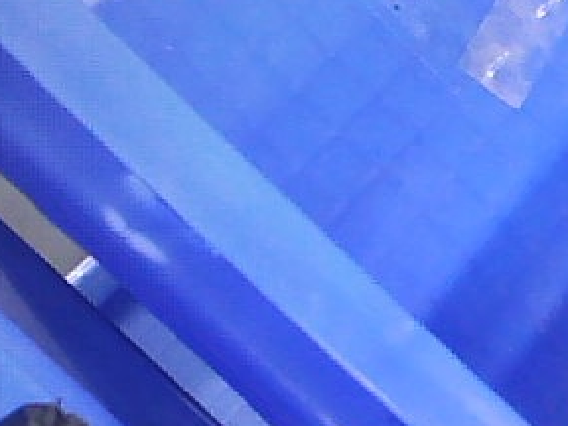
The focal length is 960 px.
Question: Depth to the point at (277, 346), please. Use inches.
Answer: 6.7

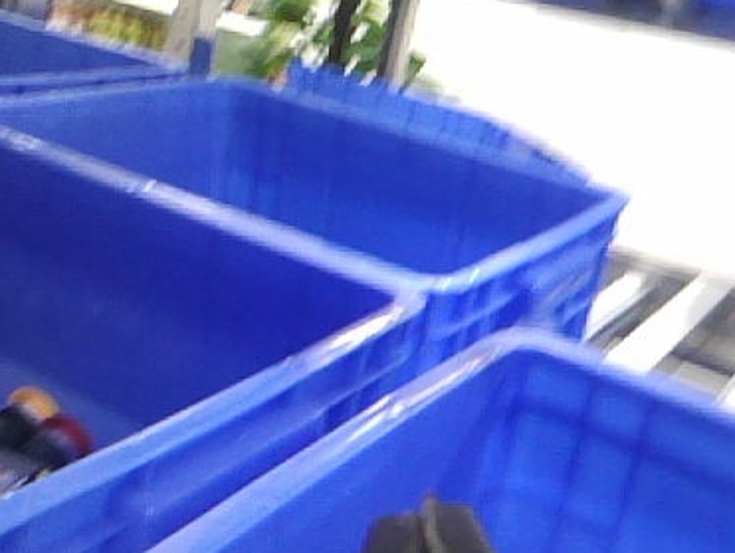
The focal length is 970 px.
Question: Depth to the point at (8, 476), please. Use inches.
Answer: 21.1

